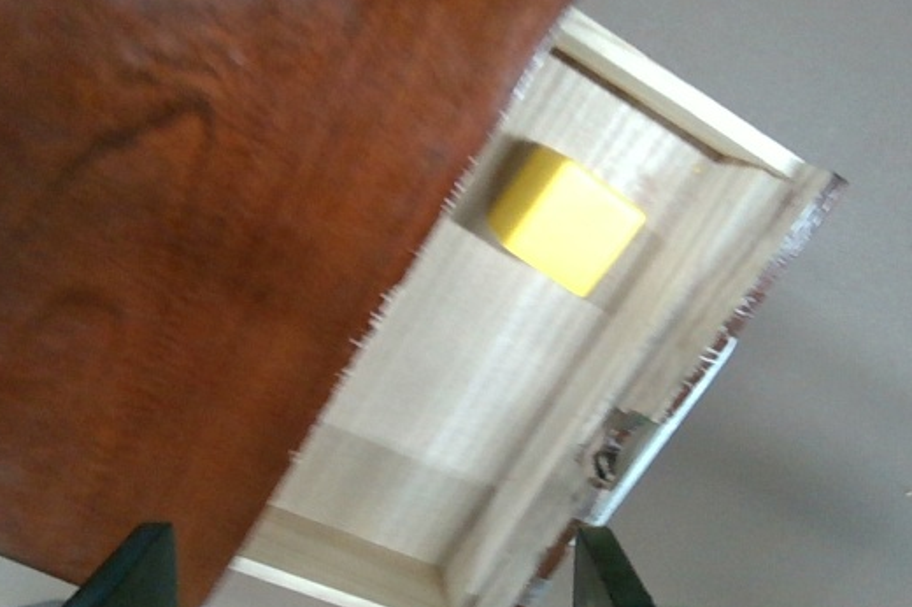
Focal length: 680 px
A gripper closing on the block at <562, 218> needs an opening of about 6.6 centimetres.
The distance from the box at <114, 172> to the drawer at <448, 385> is 21.3 centimetres.
Seen from the camera, the drawer at <448, 385> lies at a depth of 39.2 centimetres.
